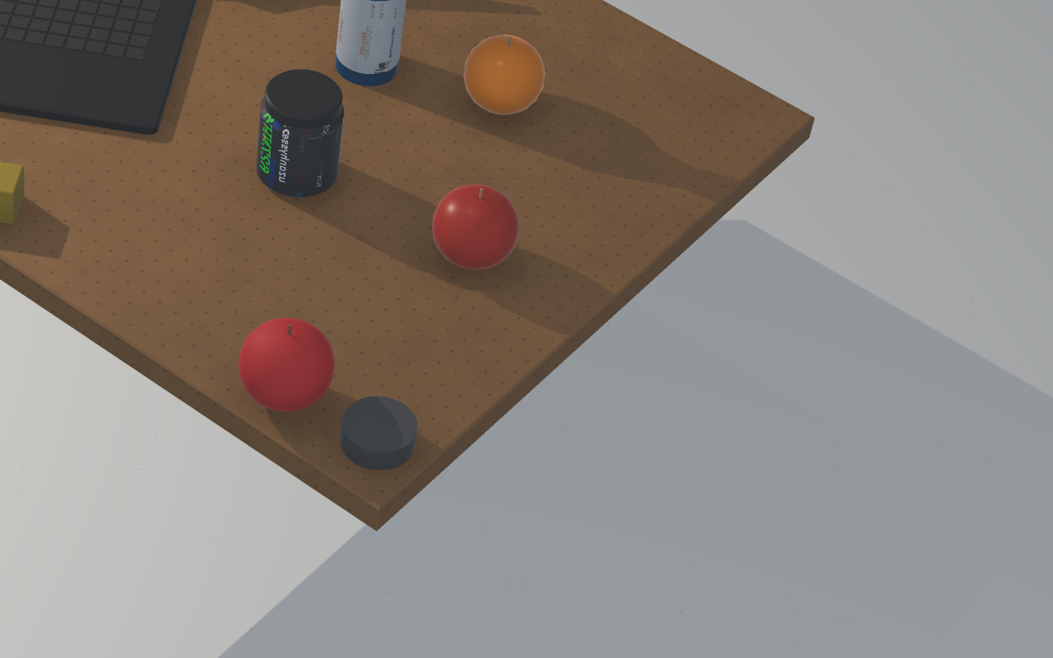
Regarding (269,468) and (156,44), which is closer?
(156,44)

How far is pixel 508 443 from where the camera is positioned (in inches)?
121.34

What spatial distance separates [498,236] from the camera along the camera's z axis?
2202mm

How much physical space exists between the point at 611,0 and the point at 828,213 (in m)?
0.516

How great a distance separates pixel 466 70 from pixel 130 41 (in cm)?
32.0

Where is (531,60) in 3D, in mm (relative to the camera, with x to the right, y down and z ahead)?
(5, -252, 2362)

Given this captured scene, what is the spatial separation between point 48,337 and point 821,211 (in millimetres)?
1070

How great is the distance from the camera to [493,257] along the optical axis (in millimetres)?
2211

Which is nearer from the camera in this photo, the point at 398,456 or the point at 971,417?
the point at 398,456

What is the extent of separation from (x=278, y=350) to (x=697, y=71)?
2.081ft

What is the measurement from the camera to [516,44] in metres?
2.365

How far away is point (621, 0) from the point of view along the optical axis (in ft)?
12.255

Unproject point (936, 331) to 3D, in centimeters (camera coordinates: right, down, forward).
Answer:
(54.1, 0.4, 332.0)

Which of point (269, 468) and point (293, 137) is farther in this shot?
point (269, 468)

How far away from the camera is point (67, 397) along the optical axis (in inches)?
119.76

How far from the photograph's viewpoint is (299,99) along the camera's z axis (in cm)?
222.8

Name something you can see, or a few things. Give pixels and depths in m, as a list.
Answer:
- jar (300,133): 2.224 m

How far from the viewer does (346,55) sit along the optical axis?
93.99 inches
